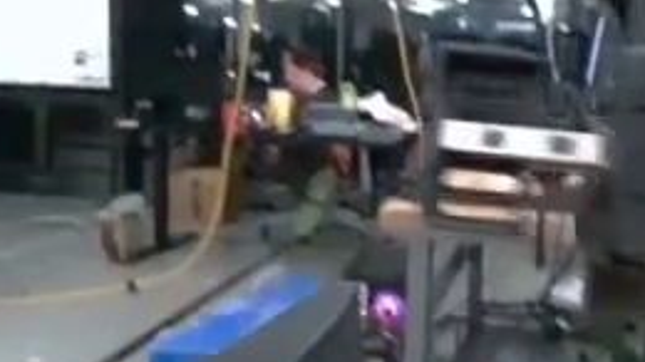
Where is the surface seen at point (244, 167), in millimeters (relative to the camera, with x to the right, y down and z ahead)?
(-371, -70, 4248)

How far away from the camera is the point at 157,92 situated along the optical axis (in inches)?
166.55

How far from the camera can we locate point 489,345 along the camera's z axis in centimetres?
273.1

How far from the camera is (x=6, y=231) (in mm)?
4746

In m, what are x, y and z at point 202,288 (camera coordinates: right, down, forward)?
(-0.533, 0.502, 3.931)

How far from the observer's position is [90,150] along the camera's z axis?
16.730 ft

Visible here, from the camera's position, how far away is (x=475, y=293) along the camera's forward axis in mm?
2905

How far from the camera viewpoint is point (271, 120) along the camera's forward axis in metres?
3.989

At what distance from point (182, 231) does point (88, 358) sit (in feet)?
4.259

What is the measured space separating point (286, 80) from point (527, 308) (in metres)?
1.876

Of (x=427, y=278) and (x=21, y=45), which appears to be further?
(x=21, y=45)

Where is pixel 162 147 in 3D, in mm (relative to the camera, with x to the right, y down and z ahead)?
(-779, -171, 4316)

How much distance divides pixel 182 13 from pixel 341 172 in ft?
4.021

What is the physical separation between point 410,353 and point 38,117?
3.615 meters

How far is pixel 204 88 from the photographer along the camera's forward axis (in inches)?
164.79

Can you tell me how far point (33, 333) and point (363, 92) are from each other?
6.246 ft

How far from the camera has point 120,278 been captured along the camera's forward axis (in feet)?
13.228

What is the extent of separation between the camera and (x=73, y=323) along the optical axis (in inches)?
137.58

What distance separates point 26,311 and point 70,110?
5.596ft
